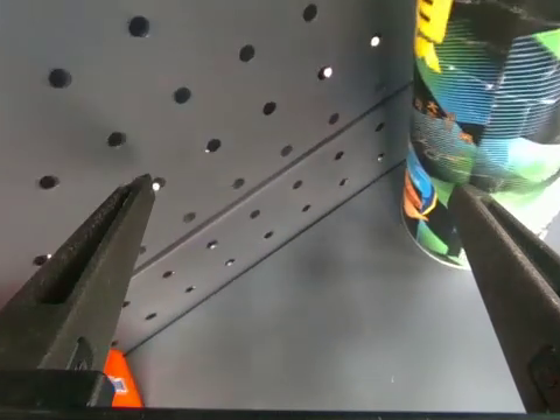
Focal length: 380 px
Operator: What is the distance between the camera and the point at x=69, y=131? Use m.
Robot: 0.117
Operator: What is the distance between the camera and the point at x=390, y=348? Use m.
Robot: 0.177
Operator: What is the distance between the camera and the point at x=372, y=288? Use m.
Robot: 0.192
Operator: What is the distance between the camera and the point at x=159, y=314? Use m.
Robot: 0.202
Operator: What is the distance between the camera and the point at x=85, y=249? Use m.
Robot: 0.091
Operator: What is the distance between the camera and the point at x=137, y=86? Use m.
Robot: 0.119
